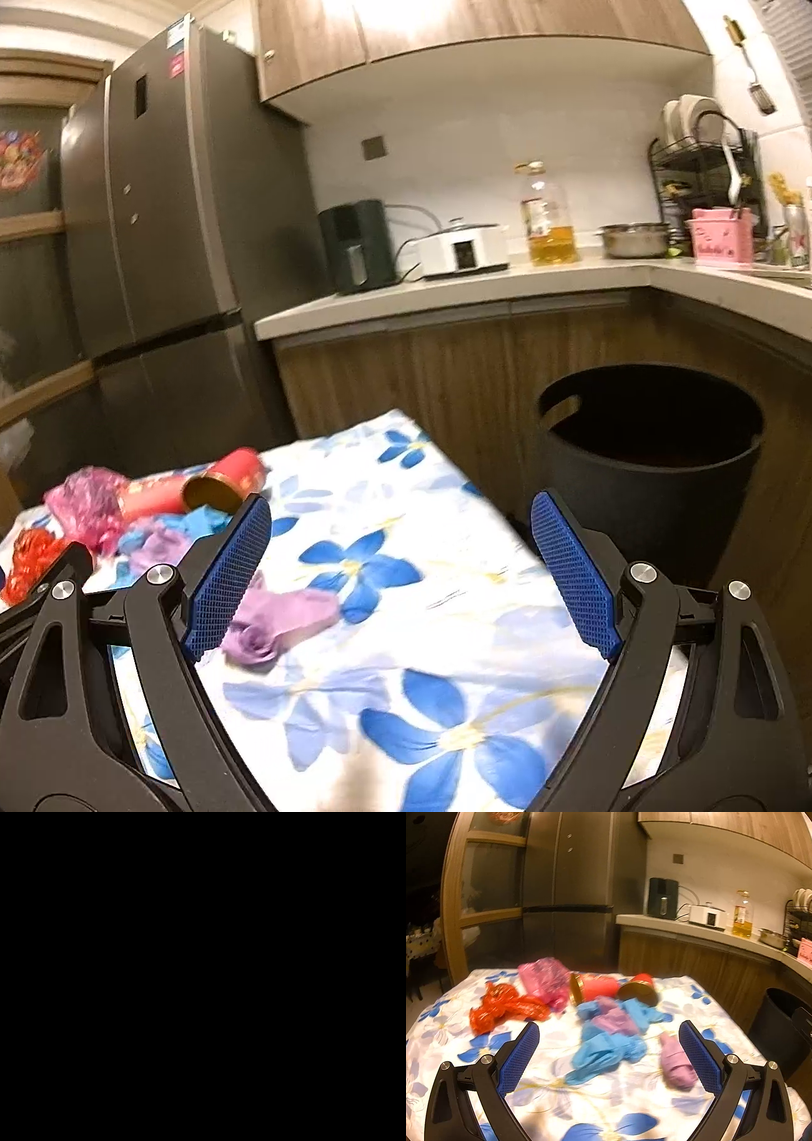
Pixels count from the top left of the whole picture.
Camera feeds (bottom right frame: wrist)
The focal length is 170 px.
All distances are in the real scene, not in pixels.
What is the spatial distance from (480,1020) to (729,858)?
1702 millimetres

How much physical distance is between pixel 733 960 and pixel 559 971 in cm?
84.0

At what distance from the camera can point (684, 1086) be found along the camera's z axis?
0.164 meters

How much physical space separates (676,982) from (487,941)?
121.2 cm

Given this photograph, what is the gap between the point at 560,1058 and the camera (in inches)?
8.13

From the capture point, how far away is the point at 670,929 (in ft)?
2.641

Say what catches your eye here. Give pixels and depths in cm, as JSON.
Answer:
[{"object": "blue wad", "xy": [607, 1050], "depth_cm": 18.8}, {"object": "worktop", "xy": [637, 1113], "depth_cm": 13.9}, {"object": "purple wad", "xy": [677, 1068], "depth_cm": 16.8}]

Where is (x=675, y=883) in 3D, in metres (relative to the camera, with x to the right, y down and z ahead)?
(0.469, -0.666, 1.012)

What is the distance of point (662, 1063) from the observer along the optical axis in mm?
194

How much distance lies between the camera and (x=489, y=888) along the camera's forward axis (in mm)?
856

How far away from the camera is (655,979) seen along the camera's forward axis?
522mm

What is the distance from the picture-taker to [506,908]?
100.0 centimetres

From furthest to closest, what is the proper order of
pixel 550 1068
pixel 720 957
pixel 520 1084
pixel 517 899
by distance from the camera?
1. pixel 517 899
2. pixel 720 957
3. pixel 550 1068
4. pixel 520 1084

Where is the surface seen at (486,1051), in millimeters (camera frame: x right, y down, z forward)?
(-179, 109, 182)

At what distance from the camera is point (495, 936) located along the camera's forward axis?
1033 mm

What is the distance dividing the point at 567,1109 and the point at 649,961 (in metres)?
0.870

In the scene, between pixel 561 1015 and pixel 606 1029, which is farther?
pixel 561 1015

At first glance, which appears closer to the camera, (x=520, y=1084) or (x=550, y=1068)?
(x=520, y=1084)
